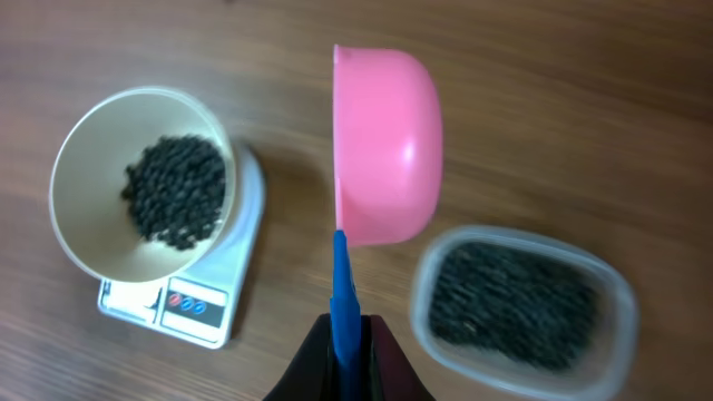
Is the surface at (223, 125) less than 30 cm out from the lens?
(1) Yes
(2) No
2
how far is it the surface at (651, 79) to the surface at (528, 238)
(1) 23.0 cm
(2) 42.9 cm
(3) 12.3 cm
1
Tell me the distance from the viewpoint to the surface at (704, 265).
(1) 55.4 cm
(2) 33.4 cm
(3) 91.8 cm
2
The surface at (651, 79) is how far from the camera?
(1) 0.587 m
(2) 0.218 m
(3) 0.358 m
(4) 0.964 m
3
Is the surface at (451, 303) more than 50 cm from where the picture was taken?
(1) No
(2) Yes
1
